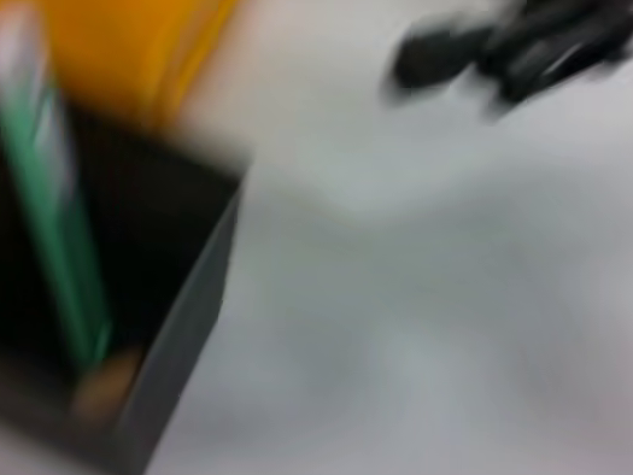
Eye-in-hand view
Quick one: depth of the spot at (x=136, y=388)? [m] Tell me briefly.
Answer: It's about 0.168m away.
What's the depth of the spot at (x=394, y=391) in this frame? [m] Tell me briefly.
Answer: I'd estimate 0.291m.
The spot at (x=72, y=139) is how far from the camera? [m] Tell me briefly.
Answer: The depth is 0.210m.
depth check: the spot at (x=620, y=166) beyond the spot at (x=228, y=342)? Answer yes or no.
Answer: yes
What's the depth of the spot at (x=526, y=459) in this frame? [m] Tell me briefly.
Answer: That's 0.289m.
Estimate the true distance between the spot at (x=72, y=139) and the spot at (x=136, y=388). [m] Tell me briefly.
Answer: Around 0.081m, point to point.
